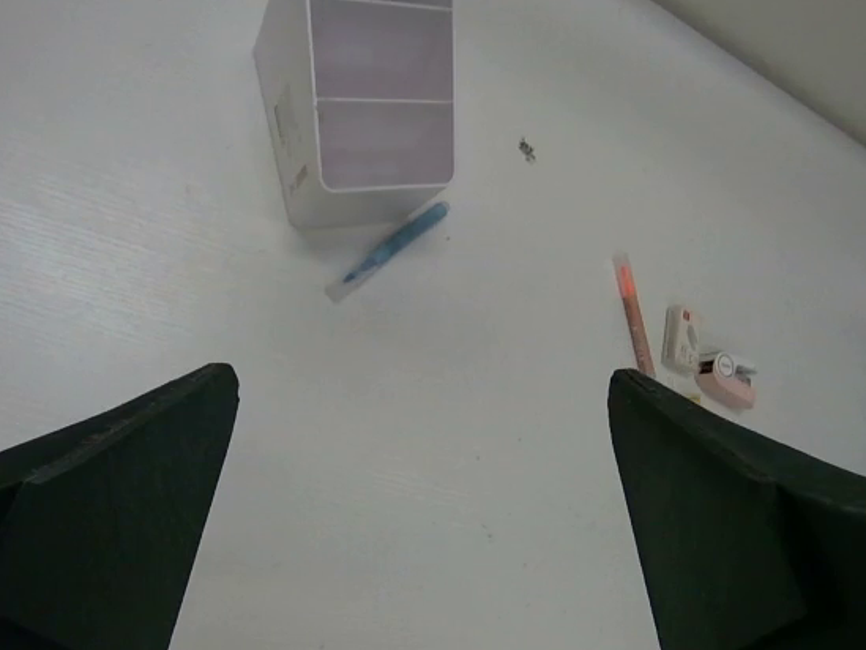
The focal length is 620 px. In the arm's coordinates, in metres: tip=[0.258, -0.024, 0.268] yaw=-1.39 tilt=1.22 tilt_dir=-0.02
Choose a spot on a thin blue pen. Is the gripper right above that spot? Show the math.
Thin blue pen: pixel (421, 223)
Spot straight below the gripper: (227, 444)
Offset right in the image ≈ 0.123 m
Offset up in the image ≈ 0.166 m
Image right, in the arm's axes = (cos(yaw), sin(yaw)) = (cos(-1.39), sin(-1.39)) = (0.180, -0.984)
Image up, in the arm's axes = (-sin(yaw), cos(yaw)) = (0.984, 0.180)
Move = offset right * image right + offset up * image up = 0.123 * (0.180, -0.984) + 0.166 * (0.984, 0.180) = (0.185, -0.091) m
Goal = tip + move = (0.258, -0.024) + (0.185, -0.091) = (0.443, -0.115) m
Distance to move = sqrt(0.185^2 + (-0.091)^2) = 0.206 m
Lined up (within 0.02 m)? 0.206 >= 0.02, so no
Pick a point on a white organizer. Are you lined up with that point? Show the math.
White organizer: pixel (355, 49)
Spot straight below the gripper: (227, 444)
Offset right in the image ≈ 0.045 m
Offset up in the image ≈ 0.250 m
Image right, in the arm's axes = (cos(yaw), sin(yaw)) = (cos(-1.39), sin(-1.39)) = (0.180, -0.984)
Image up, in the arm's axes = (-sin(yaw), cos(yaw)) = (0.984, 0.180)
Move = offset right * image right + offset up * image up = 0.045 * (0.180, -0.984) + 0.250 * (0.984, 0.180) = (0.254, 0.001) m
Goal = tip + move = (0.258, -0.024) + (0.254, 0.001) = (0.512, -0.023) m
Distance to move = sqrt(0.254^2 + 0.001^2) = 0.254 m
Lined up (within 0.02 m)? 0.254 >= 0.02, so no
